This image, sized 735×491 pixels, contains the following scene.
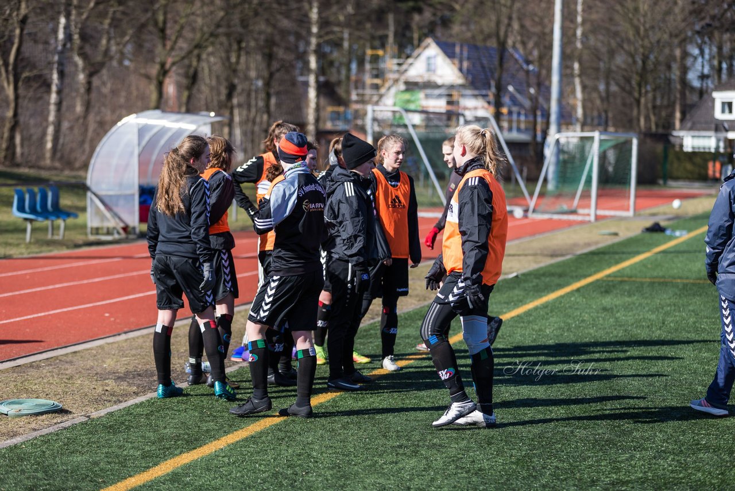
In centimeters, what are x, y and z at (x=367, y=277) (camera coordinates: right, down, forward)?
(0, 25, 1273)

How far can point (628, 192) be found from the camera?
196ft

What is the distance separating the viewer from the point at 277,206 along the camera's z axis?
1061 cm

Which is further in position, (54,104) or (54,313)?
(54,104)

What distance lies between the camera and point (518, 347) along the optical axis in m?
15.6

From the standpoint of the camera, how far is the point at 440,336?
1051 cm

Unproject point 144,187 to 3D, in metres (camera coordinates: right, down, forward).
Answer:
(-5.00, -1.29, 36.87)

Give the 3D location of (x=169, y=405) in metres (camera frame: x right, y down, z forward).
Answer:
(-1.41, 1.14, 11.71)

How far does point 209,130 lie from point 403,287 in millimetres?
24935

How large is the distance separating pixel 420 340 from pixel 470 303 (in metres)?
6.38

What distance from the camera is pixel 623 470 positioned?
9.06 metres

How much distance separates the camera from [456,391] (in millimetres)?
10570

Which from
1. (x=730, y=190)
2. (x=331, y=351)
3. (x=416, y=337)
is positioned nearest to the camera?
(x=730, y=190)

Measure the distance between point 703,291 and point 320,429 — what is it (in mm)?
12216

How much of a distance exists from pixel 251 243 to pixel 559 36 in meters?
27.5

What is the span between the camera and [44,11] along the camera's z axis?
54.4 m

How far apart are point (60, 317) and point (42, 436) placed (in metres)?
8.63

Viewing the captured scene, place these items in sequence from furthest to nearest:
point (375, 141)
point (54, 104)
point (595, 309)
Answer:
point (54, 104)
point (375, 141)
point (595, 309)

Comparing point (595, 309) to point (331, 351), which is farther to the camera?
point (595, 309)

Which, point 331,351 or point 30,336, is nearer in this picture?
point 331,351

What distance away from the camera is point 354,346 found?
15.8 m

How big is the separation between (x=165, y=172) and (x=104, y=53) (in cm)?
5306

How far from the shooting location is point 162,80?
196ft
